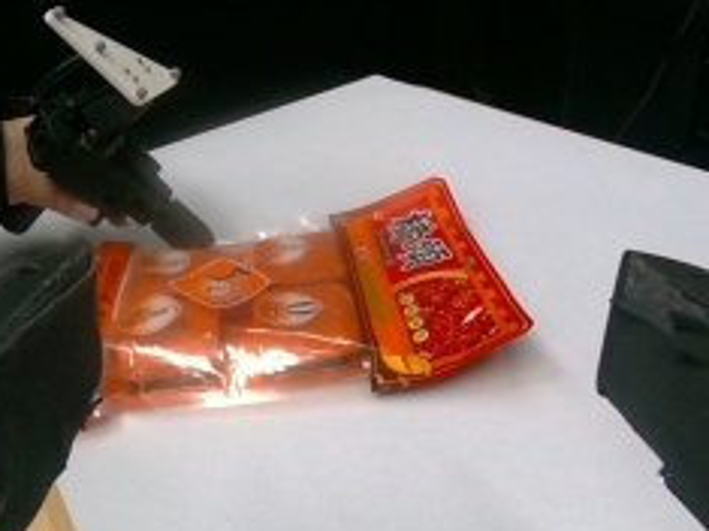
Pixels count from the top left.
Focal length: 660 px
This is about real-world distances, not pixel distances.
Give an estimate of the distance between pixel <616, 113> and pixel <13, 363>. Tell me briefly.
I get 172.6 cm.
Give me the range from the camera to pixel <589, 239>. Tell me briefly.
Roughly 45.7 cm.
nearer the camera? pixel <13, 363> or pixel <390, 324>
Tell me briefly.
Pixel <13, 363>, I think.
